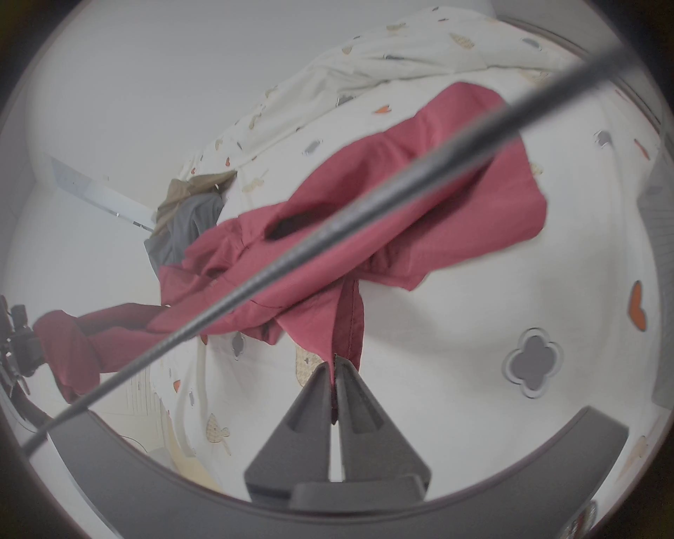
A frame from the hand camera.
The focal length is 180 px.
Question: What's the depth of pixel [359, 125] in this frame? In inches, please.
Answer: It's about 9.9 inches away.

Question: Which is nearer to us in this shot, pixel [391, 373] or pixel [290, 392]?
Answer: The closer one is pixel [391, 373].

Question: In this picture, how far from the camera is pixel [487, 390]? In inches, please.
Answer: I'd estimate 3.5 inches.

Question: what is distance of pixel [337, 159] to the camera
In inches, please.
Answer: I'd say 5.9 inches.

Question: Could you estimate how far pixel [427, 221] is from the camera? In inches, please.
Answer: 5.0 inches.

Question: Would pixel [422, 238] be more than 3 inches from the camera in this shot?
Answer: Yes.

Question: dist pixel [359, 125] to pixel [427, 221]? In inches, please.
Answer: Best guess: 9.4 inches.

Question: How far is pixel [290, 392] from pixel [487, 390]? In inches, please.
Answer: I'd say 7.2 inches.

